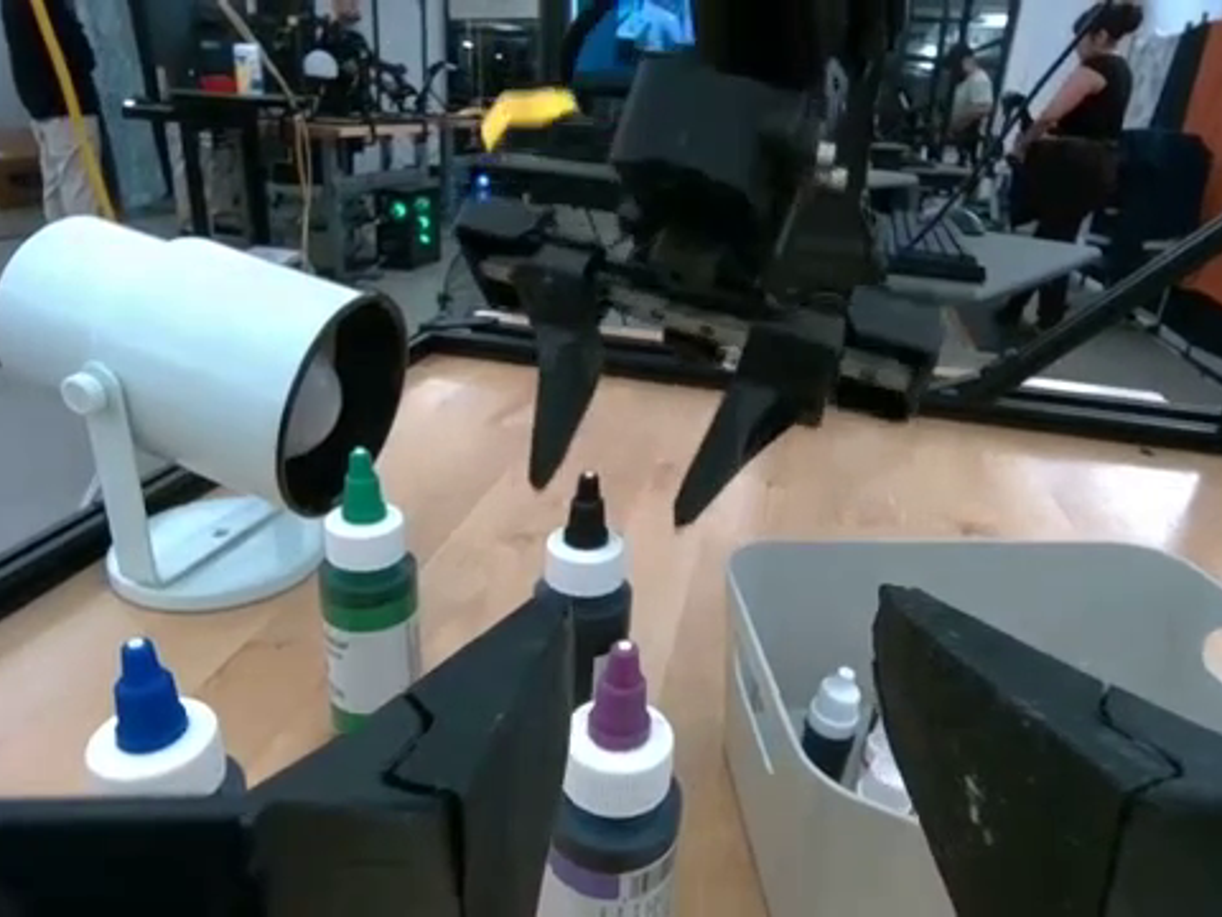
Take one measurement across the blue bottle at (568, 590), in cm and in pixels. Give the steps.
True span ~ 3.0 cm
Opposite edges: (538, 596), (624, 581)
Apparent span = sqrt((624 - 538)**2 + (596 - 581)**2) = 87 px
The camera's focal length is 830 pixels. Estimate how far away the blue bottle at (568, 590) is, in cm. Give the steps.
Depth = focal length * true span / apparent span = 830 * 3.0 / 87 = 28.6 cm
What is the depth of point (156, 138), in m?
3.258
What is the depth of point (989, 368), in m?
0.724
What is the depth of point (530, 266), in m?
0.291
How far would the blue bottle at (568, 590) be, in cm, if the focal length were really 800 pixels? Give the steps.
Depth = focal length * true span / apparent span = 800 * 3.0 / 87 = 27.6 cm
